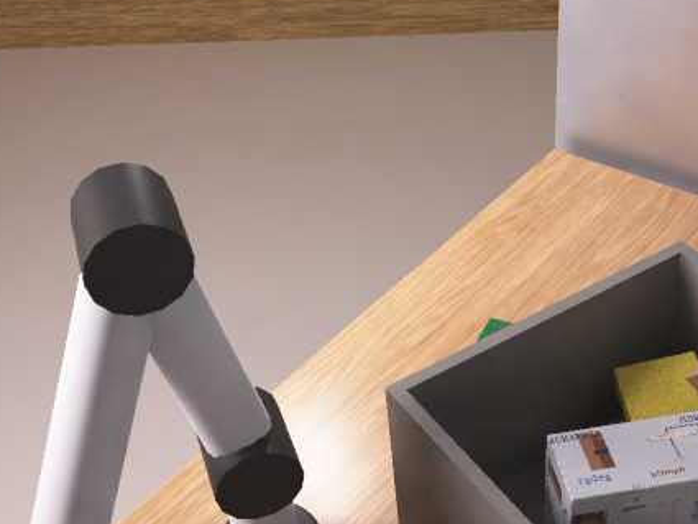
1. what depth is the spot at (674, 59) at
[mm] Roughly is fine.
1193 millimeters.
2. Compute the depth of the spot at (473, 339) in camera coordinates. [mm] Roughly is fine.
1087 millimeters.
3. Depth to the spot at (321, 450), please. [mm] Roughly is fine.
987 millimeters.
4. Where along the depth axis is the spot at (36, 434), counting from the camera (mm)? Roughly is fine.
2231 millimeters.
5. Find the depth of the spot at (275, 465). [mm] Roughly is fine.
767 millimeters.
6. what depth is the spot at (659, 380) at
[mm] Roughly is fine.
880 millimeters.
